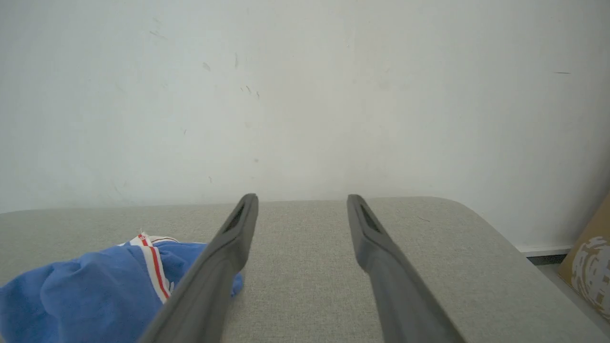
The distance from the camera to pixel column 407, row 175 is 22.7 in.
From the lens, pixel column 543, row 138 is about 20.9 in away.
The actual distance between pixel column 69, row 163 and pixel column 519, row 88 is close to 42.5 in.
